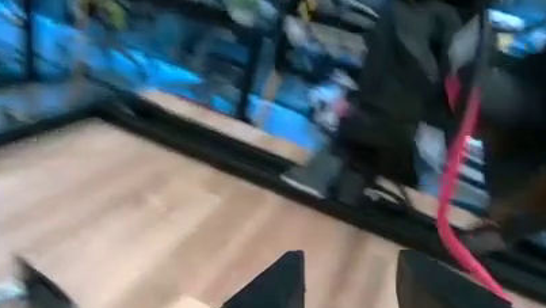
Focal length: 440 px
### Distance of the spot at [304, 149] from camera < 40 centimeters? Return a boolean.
False

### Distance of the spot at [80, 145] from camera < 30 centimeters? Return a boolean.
False

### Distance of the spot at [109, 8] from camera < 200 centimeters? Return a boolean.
False

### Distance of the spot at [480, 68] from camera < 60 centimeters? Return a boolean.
True

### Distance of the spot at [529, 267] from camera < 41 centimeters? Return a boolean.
False

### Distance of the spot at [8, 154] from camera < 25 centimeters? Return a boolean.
False

